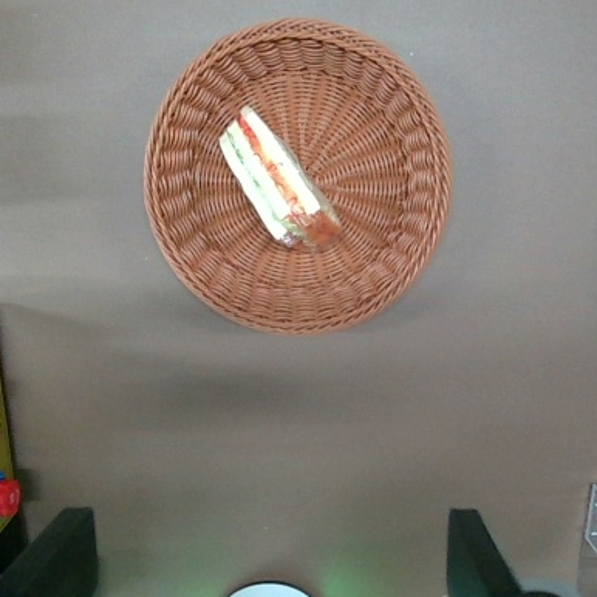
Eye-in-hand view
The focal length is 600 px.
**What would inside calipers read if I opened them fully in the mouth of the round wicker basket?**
About 10.3 in.

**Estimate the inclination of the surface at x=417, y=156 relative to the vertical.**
About 42°.

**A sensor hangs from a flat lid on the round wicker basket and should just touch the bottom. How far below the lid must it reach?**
About 1.7 in.

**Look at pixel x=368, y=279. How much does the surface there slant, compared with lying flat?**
About 39°.

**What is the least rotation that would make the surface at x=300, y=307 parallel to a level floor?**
About 41°.

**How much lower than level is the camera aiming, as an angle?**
About 76°.

